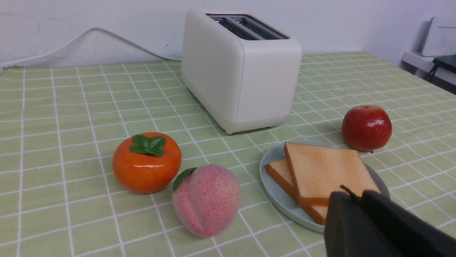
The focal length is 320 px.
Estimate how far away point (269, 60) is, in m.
0.48
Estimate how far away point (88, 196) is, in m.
0.39
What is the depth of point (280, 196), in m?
0.43
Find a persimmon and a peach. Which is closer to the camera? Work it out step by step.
Persimmon: pixel (146, 161), depth ≈ 37.6 cm
Peach: pixel (207, 200), depth ≈ 33.7 cm
Depths: 33.7 < 37.6
Closer: peach
